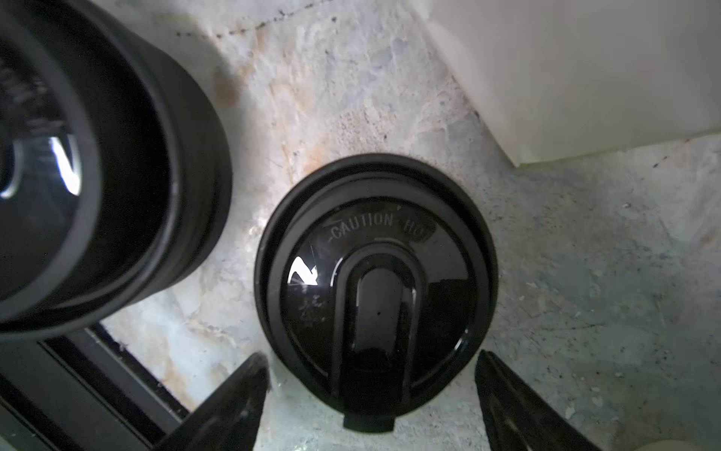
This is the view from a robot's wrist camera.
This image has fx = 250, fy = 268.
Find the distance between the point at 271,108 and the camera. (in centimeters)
9.4 centimeters, roughly.
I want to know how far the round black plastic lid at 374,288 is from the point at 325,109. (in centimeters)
It's about 6.3 centimeters.
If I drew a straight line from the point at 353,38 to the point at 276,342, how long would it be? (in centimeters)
roughly 10.6 centimeters
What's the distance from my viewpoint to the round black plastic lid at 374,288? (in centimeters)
Its depth is about 8.4 centimeters.
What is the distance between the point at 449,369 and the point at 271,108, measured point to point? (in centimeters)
About 10.9 centimeters, straight-line.
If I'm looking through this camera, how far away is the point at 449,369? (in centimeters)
9.0 centimeters, roughly.
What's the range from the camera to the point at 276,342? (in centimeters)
I'd say 9.1 centimeters.
